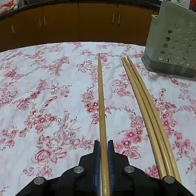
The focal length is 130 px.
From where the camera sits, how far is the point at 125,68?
0.23m

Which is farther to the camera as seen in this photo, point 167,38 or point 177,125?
point 167,38

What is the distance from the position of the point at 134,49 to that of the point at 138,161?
277mm

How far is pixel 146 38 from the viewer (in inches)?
50.04

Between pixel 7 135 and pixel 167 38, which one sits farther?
pixel 167 38

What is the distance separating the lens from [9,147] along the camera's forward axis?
0.12 metres

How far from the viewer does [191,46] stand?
0.626 feet

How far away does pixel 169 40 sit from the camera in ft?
0.62

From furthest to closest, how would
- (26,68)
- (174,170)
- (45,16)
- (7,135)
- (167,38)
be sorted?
(45,16) > (26,68) > (167,38) > (7,135) > (174,170)

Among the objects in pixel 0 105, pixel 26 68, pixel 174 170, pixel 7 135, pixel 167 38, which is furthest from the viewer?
pixel 26 68

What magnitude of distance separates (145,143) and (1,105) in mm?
213

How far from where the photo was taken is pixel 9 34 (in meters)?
1.16

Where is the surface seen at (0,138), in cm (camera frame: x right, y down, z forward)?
(-12.8, 4.7, 12.5)

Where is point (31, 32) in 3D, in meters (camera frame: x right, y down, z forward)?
(-0.755, -0.762, 1.194)

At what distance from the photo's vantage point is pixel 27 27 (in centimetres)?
114.6

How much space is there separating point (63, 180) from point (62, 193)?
1.1 centimetres

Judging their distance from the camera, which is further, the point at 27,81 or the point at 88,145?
the point at 27,81

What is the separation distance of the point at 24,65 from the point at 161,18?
0.28 meters

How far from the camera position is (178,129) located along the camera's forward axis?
14.5 cm

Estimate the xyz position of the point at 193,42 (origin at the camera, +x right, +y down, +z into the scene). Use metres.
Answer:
(0.181, -0.114, 0.182)

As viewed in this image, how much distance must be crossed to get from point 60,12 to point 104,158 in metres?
1.40

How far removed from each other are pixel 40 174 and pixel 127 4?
1.41 m

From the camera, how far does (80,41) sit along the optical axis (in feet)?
4.34
